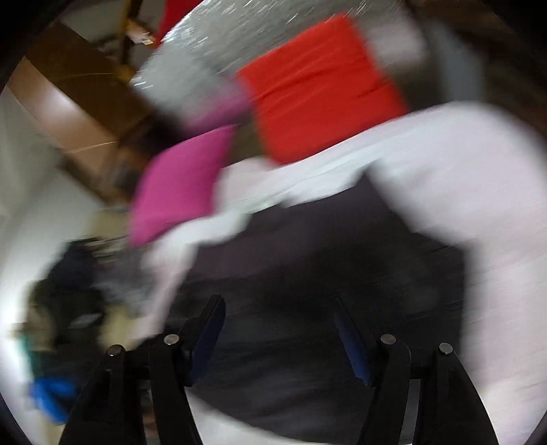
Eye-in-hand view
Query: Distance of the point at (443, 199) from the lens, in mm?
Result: Close to 211 mm.
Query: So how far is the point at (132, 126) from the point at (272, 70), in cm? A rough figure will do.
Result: Around 60 cm, point to point.
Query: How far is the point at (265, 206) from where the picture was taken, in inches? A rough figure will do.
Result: The camera is 17 in from the point at (265, 206).
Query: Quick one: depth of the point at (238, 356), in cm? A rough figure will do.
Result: 23 cm.
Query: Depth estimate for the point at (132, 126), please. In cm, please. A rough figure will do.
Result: The depth is 61 cm.
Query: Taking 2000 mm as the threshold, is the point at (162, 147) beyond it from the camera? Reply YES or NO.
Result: NO
